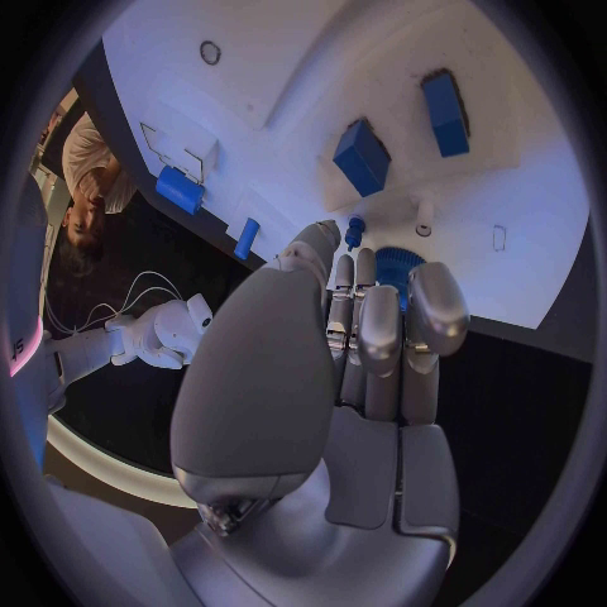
Any task board in view? Answer in JSON.
=> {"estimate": true}
In this picture, how far from the camera is point column 233, row 245, in m? Answer in JSON.
=> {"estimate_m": 0.432}
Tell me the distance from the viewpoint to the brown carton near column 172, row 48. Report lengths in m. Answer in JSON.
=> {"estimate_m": null}
Can you tell me whether point column 230, row 135 or point column 216, row 233 is closer to the camera? Answer in JSON.
=> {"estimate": "point column 230, row 135"}
